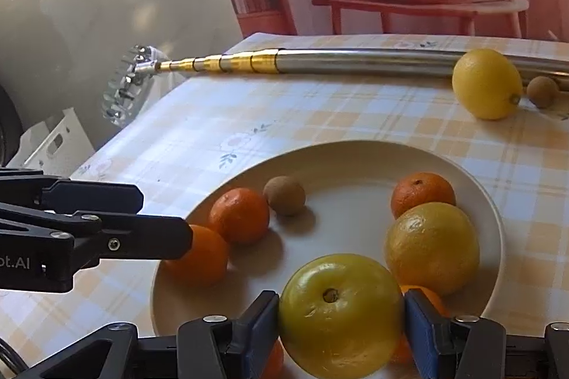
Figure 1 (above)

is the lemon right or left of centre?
Right.

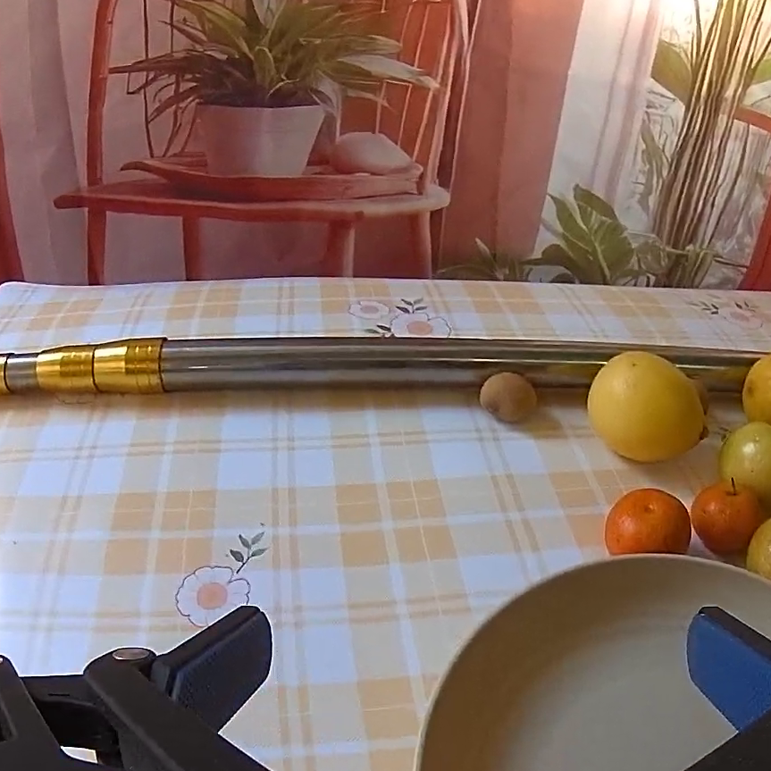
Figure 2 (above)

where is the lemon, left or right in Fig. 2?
Right.

